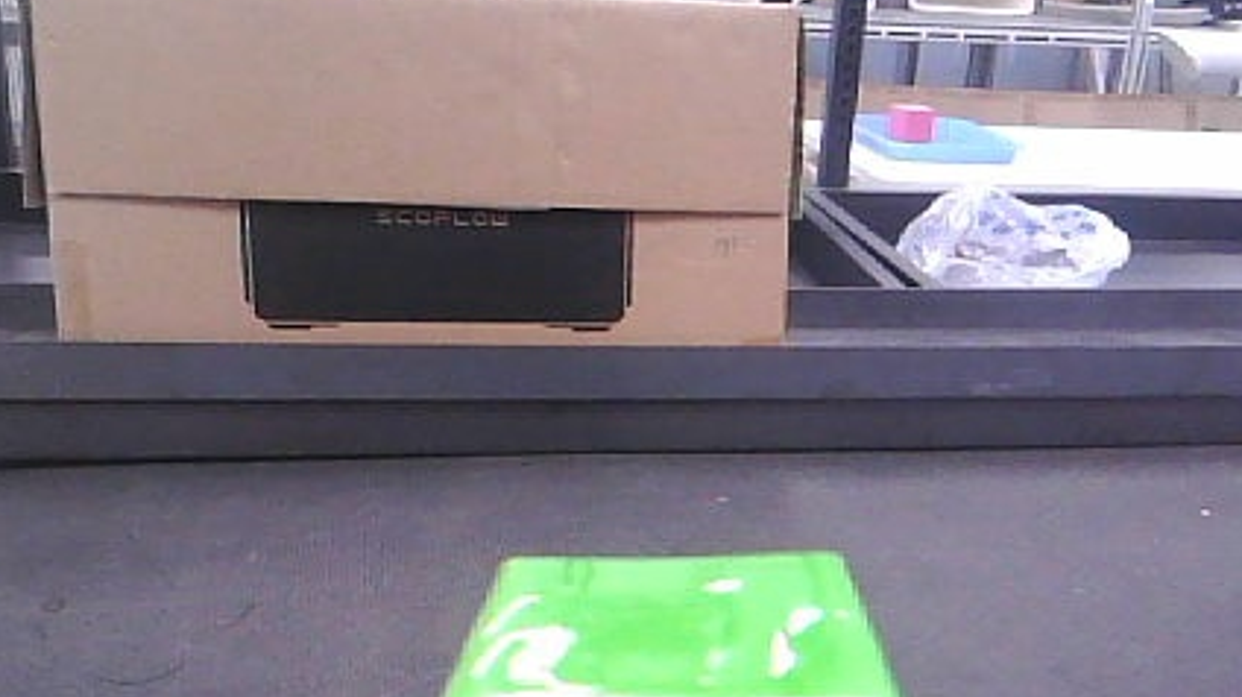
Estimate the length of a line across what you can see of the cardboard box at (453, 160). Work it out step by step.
Physical span: about 44.7 cm
Edges: (39, 154), (792, 166)
Span in pixels = sqrt((792 - 39)^2 + (166 - 154)^2) = 753 px
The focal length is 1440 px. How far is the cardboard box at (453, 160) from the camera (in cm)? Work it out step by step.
Depth = focal length * physical span / span in pixels = 1440 * 44.7 / 753 = 85.5 cm
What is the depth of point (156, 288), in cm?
86.9
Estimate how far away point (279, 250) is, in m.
0.88
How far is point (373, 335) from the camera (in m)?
0.90
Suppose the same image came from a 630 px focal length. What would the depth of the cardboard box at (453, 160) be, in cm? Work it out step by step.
Depth = focal length * physical span / span in pixels = 630 * 44.7 / 753 = 37.4 cm
